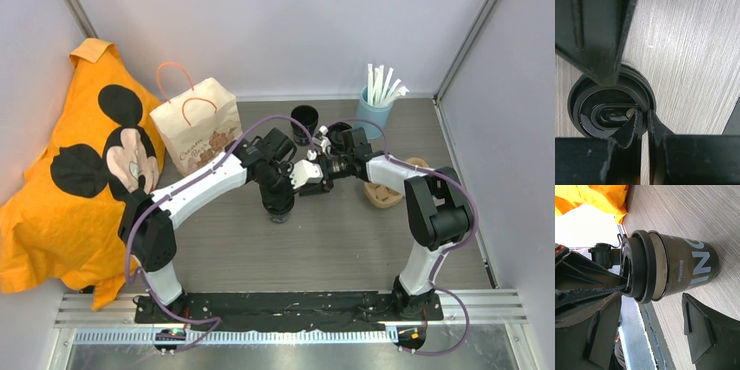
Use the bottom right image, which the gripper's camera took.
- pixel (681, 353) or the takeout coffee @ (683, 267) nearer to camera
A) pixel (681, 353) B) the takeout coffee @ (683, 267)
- B)
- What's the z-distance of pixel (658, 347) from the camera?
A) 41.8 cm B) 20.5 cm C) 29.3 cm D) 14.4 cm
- A)
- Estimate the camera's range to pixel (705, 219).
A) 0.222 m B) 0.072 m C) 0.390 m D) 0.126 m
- A)
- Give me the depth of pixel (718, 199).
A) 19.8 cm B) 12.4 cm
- A)
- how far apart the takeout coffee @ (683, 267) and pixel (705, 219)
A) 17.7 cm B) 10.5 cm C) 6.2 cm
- B)
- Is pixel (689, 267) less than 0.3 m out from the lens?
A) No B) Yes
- B)
